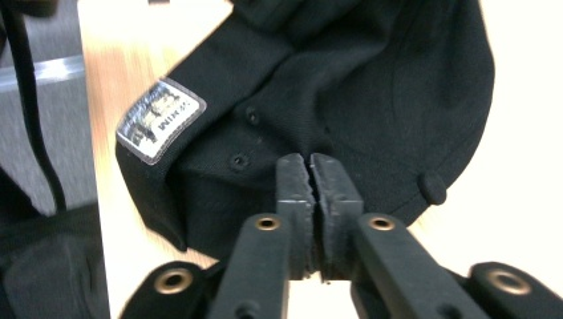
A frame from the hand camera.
After a quarter turn to the right, which edge would the cap at pixel 381,100 be closer to, the bottom or top?
A: top
B: bottom
B

From the middle of the image, which direction, right or left, should a sideways sweep go so that it meets the cap at pixel 381,100 on its way to the border?
A: right
B: left
A

